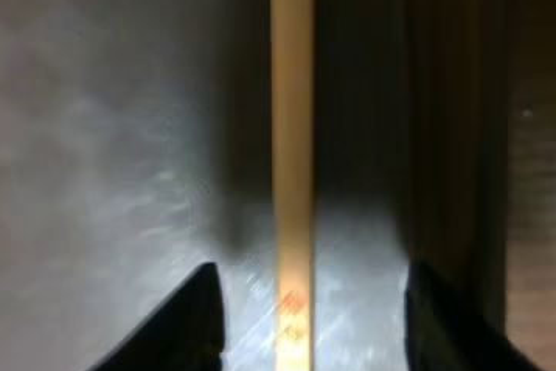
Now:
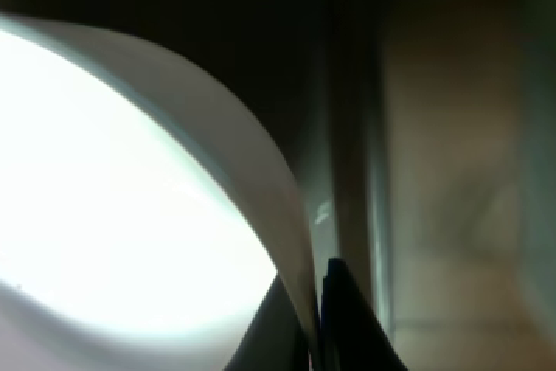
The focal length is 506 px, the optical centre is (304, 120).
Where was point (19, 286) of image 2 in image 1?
out of view
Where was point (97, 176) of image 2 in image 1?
out of view
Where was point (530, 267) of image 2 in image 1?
out of view
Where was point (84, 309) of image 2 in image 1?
out of view
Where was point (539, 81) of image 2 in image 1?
out of view
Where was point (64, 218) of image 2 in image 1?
out of view
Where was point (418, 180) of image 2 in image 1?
out of view
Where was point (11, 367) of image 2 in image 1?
out of view
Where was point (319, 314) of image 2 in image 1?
on the gripper
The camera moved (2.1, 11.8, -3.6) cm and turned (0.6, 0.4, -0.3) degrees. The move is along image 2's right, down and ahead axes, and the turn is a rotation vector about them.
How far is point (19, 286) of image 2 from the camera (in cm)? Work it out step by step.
Match in image 1: out of view, so can't triangulate
Depth ≈ 12.5 cm
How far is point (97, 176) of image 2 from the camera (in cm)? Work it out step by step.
Match in image 1: out of view, so can't triangulate
Depth ≈ 11.5 cm
